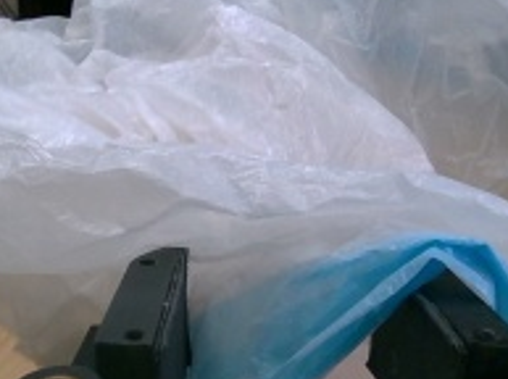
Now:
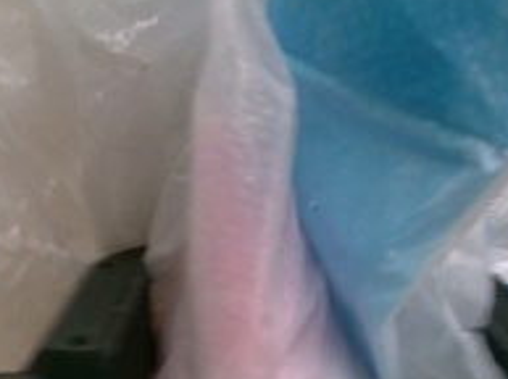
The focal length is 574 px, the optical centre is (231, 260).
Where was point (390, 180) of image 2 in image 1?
out of view
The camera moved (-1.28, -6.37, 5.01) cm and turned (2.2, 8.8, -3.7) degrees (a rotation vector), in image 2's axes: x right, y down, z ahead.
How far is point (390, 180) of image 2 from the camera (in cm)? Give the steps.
In image 1: out of view, so can't triangulate
Depth by eye ≈ 7.1 cm
